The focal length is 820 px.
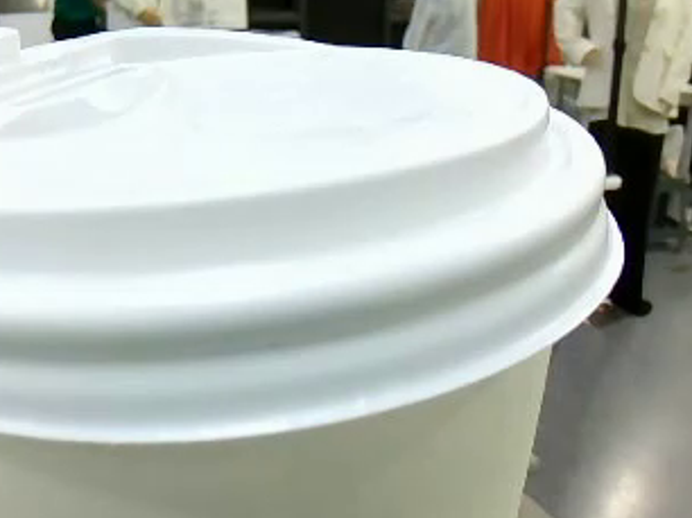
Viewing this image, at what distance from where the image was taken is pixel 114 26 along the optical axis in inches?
154.03

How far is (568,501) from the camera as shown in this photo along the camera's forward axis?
233.3cm

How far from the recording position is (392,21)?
6.655 m

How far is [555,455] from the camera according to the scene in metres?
2.560

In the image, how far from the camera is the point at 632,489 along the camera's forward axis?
7.801ft

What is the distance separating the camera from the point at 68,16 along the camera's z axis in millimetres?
4175

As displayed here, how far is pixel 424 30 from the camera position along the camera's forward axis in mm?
3544

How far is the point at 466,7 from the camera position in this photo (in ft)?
11.480
